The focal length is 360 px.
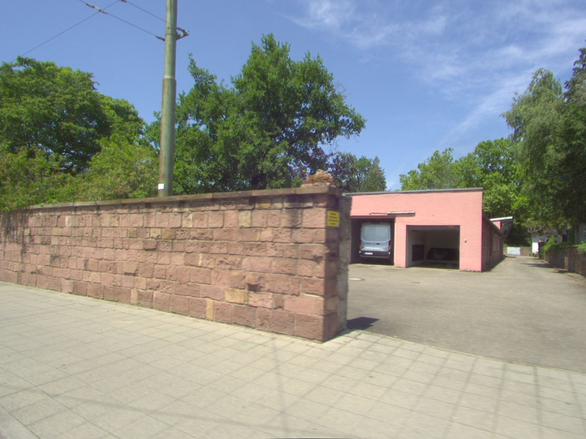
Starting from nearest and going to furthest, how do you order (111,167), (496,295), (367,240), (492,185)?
(496,295) → (111,167) → (367,240) → (492,185)

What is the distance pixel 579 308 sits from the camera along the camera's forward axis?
25.5 ft

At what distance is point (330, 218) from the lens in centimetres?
471

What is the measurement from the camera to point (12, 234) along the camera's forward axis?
999 cm

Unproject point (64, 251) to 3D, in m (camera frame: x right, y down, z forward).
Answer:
(-5.20, 0.71, 8.42)

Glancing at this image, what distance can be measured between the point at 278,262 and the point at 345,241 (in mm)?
1015

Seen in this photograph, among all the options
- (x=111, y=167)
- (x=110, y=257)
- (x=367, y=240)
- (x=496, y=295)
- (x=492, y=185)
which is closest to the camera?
(x=110, y=257)

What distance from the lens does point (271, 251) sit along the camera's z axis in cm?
514

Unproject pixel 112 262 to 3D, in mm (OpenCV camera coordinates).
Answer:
(-3590, 824, 7329)

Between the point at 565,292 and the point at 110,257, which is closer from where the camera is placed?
the point at 110,257

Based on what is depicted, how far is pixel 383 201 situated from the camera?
66.4 feet

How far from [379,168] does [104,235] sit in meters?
48.2

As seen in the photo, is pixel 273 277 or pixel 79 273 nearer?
pixel 273 277

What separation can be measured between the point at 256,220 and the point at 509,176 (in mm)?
83268

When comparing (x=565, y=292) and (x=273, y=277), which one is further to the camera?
(x=565, y=292)

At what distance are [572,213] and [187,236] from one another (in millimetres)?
21828

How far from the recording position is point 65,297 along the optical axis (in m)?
7.53

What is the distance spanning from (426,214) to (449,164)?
64723mm

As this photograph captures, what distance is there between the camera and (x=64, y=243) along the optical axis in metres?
8.41

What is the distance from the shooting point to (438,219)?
18.5m

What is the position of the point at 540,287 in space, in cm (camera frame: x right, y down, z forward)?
(868, 231, 1223)

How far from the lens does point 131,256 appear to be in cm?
696

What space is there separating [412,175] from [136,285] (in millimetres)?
77256
